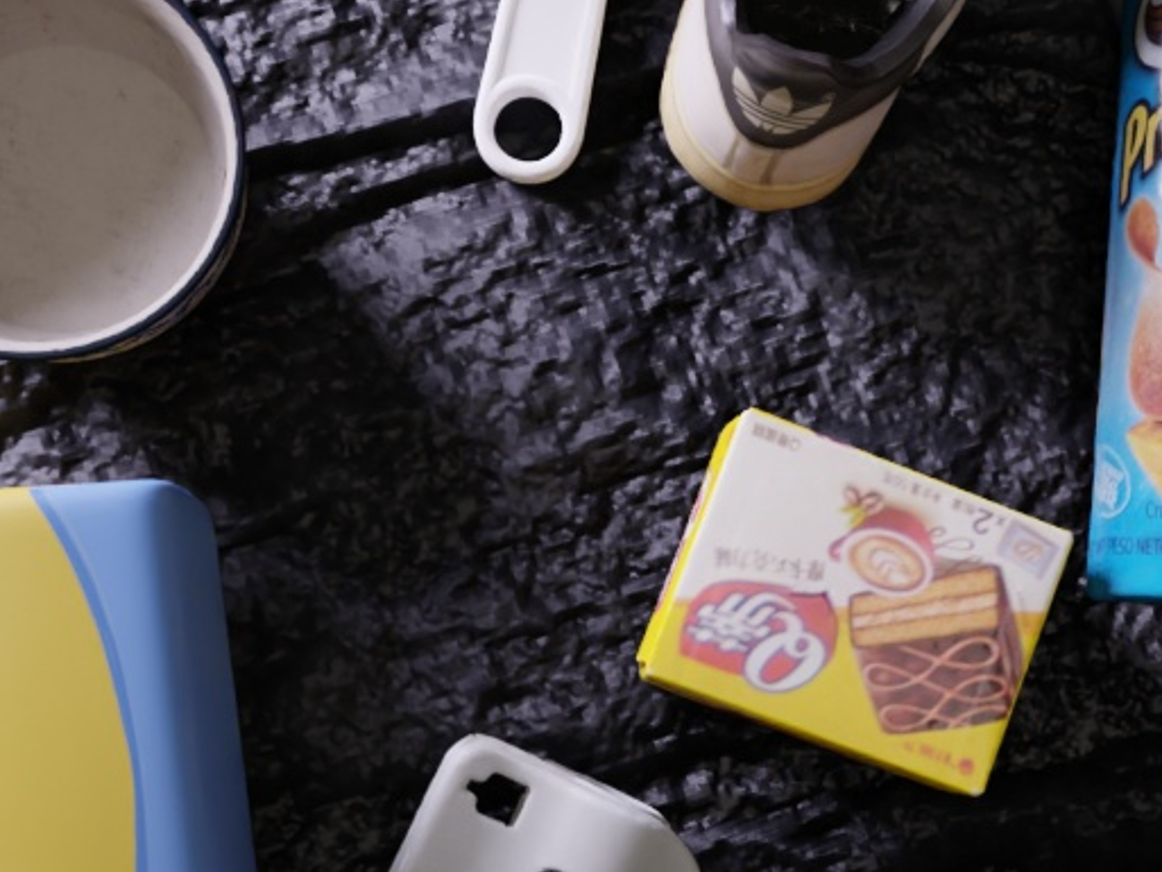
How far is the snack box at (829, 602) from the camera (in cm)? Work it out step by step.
Endpoints: (677, 547), (1026, 671)
Actual size ≈ 11.0 cm
Size in the image = √((1026 − 677)² + (671 − 547)²) = 370 px
Focal length ≈ 2080 px
Distance from the camera = focal length × actual size ÷ size in the image = 2080 × 11.0 ÷ 370 = 61.8 cm
